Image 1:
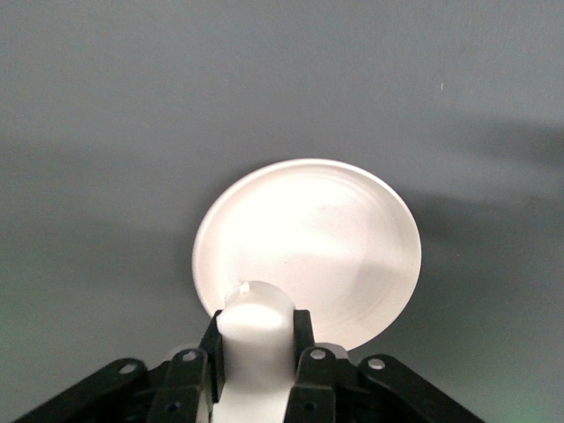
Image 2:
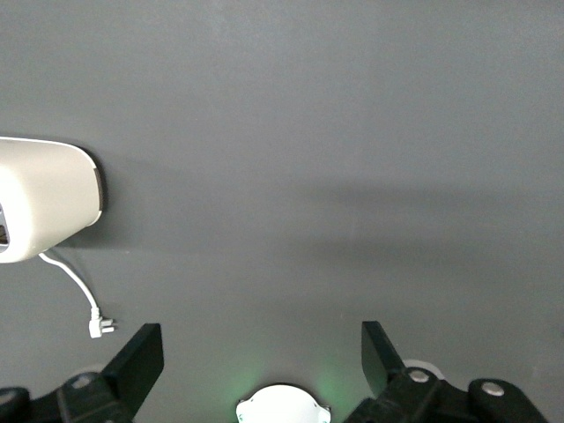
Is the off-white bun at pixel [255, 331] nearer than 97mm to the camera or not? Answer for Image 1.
no
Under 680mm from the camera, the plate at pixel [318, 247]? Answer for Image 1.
yes
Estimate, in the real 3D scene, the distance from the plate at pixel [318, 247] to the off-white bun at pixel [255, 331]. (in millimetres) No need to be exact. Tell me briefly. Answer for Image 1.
Straight line: 177mm.
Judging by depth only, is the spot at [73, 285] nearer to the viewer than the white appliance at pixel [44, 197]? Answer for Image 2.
no
